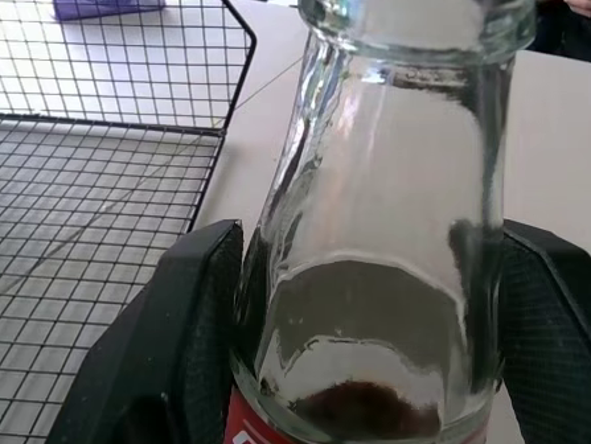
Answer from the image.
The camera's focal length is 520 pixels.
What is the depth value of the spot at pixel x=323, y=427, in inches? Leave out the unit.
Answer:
3.0
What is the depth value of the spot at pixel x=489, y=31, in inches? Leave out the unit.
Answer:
2.7
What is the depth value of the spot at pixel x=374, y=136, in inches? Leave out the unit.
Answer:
2.9
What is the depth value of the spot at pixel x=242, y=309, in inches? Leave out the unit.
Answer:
3.4
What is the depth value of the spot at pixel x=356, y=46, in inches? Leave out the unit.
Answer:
2.8
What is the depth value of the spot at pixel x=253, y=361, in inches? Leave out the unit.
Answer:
3.2
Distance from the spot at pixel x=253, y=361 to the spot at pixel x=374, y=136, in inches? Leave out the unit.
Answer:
1.5
